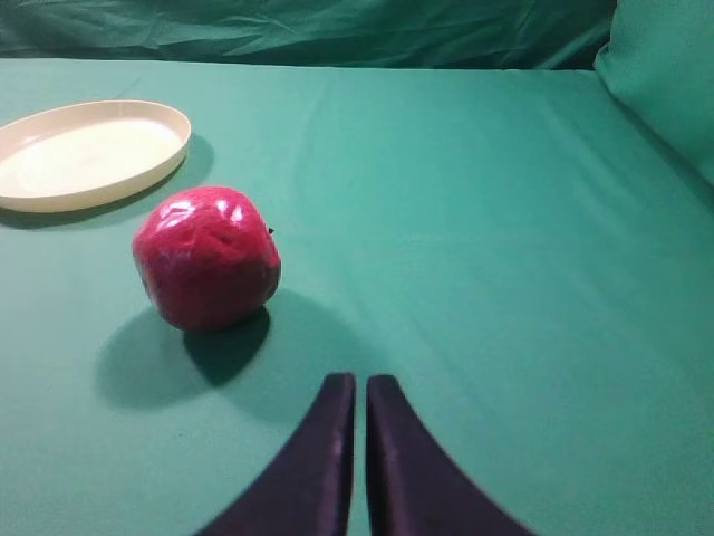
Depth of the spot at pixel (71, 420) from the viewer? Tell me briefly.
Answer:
The camera sees the spot at pixel (71, 420) at a depth of 281 millimeters.
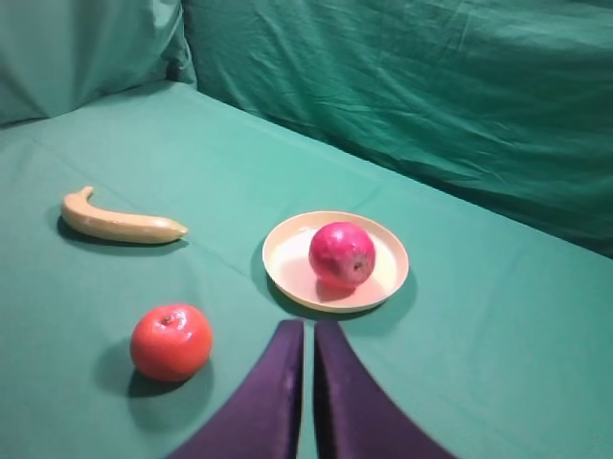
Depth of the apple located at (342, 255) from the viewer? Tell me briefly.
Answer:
The camera sees the apple located at (342, 255) at a depth of 527 millimeters.
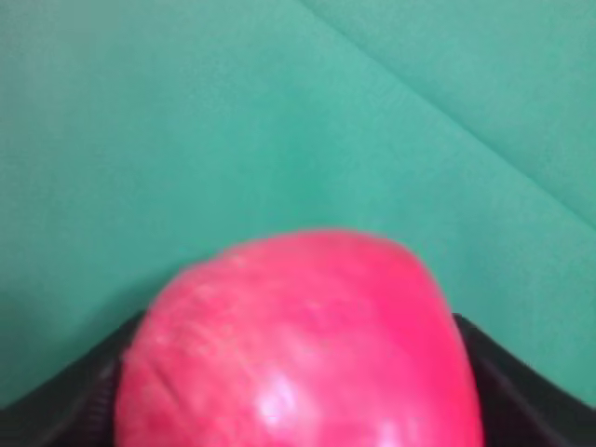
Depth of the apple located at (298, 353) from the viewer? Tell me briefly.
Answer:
The camera sees the apple located at (298, 353) at a depth of 82 millimeters.
